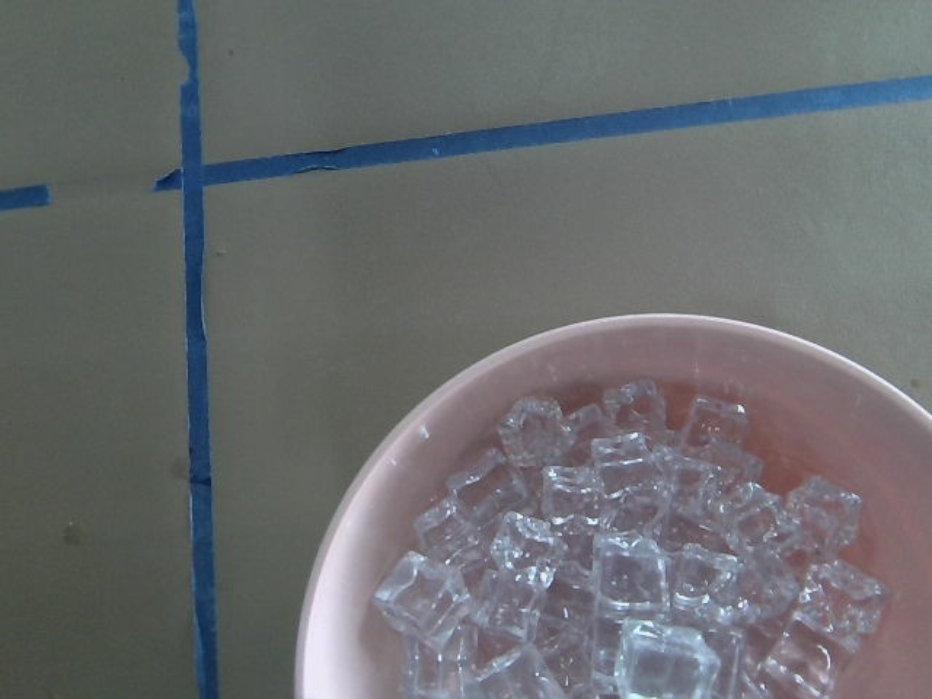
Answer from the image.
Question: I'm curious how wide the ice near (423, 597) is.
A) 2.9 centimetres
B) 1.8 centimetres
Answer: A

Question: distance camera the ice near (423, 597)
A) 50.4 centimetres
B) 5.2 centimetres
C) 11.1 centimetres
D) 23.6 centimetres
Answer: D

